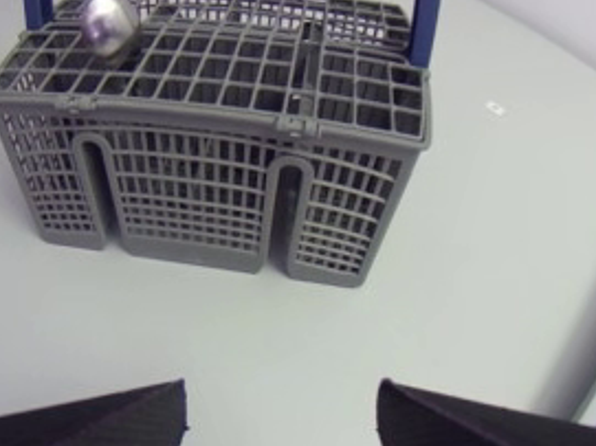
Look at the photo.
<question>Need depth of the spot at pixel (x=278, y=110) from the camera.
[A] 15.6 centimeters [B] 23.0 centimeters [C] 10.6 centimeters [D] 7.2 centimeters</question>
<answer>B</answer>
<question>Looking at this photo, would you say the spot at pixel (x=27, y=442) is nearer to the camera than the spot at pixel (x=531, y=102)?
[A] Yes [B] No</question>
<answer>A</answer>
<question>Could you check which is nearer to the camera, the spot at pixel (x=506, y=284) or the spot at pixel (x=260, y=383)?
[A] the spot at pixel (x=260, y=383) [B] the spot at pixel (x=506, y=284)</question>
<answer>A</answer>
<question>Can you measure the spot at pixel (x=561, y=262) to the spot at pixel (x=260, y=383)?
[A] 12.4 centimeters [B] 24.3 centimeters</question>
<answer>B</answer>
